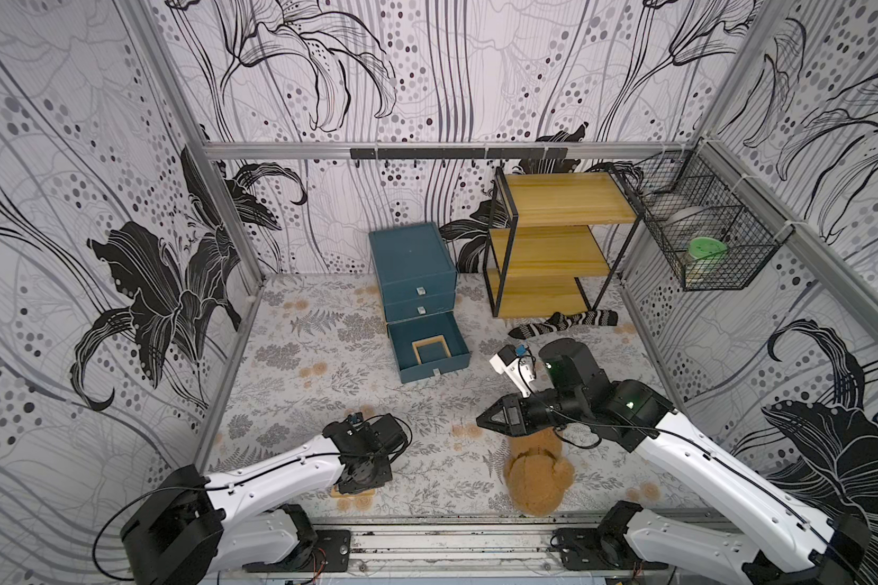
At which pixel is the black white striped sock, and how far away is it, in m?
(557, 322), 1.094 m
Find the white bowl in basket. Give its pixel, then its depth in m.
(697, 221), 0.805 m
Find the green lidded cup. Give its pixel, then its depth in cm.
(700, 247), 80.9 cm
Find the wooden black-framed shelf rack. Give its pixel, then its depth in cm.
(541, 234), 113.6 cm
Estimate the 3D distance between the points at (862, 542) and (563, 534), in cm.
46.1
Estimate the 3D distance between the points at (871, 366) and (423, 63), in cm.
94.1
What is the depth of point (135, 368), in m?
0.755
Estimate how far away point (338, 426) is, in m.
0.610
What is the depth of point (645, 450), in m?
0.485
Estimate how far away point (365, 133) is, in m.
0.925
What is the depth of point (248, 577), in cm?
73.0
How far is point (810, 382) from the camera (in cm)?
67.9
